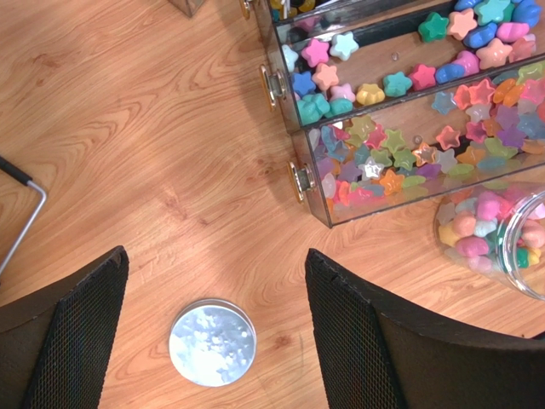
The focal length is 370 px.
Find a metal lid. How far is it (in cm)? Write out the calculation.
Pixel: (213, 338)
Edges: (212, 299), (212, 386)
Apparent size = 386 − 299 = 87 px
Actual size ≈ 8.7 cm
Depth = focal length × actual size / apparent size = 370 × 8.7 / 87 = 37.0 cm
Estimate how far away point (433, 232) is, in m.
0.35
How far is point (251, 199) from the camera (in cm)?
35.1
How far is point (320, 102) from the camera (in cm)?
30.3
